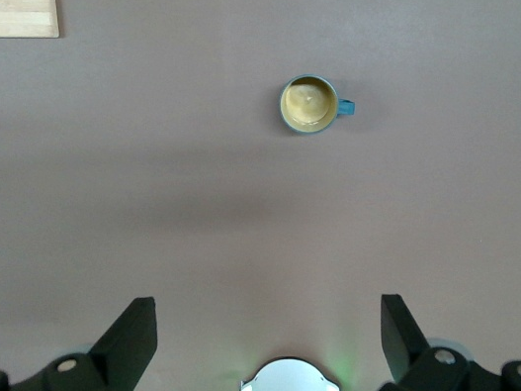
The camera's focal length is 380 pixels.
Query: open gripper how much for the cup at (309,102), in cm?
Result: I'd put it at 9.1 cm.
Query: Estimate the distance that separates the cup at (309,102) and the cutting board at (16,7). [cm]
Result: 48.3 cm
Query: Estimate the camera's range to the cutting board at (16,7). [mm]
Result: That's 593 mm.
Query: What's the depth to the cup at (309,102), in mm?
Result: The cup at (309,102) sits about 610 mm away.
